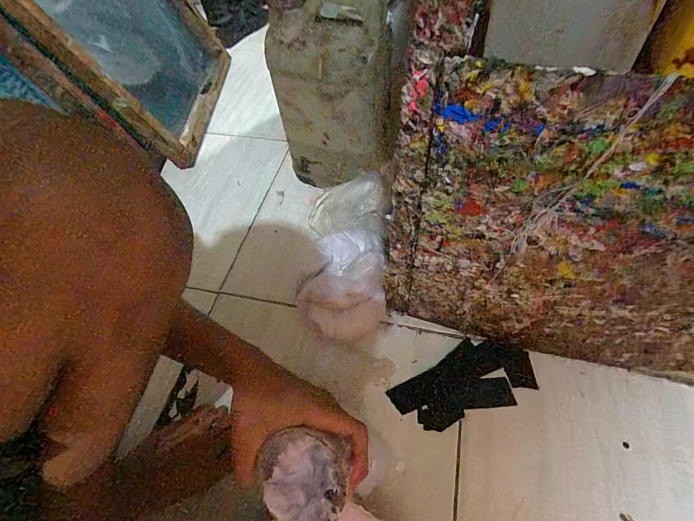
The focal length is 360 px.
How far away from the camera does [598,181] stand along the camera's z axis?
0.835 ft

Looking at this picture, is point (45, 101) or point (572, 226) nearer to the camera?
point (572, 226)

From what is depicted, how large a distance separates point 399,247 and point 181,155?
0.574 metres

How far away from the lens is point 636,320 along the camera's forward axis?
388 mm

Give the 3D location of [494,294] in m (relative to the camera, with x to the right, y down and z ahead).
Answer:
(0.172, 0.039, 0.422)

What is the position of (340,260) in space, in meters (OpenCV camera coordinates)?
(-0.010, 0.000, 0.551)

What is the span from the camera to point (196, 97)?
91.7 cm

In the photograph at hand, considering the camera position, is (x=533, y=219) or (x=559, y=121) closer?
(x=559, y=121)

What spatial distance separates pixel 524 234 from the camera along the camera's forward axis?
1.053 ft

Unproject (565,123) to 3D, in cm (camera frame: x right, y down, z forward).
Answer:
(13.8, -8.6, 22.9)

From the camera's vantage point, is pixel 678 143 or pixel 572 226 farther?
pixel 572 226

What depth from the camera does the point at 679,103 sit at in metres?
0.199

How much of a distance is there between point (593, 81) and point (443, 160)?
10.3 cm

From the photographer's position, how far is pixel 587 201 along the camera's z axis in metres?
0.272

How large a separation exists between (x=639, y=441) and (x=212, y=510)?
52.2cm

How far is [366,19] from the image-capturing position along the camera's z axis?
531 mm

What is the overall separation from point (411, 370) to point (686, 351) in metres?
0.320

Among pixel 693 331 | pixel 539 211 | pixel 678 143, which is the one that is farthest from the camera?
pixel 693 331

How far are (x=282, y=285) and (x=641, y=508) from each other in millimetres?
532

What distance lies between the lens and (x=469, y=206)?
0.315 meters

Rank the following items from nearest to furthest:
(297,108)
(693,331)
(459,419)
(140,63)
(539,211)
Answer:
(539,211) → (693,331) → (459,419) → (297,108) → (140,63)

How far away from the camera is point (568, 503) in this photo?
42.0cm

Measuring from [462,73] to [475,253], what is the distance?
0.191m
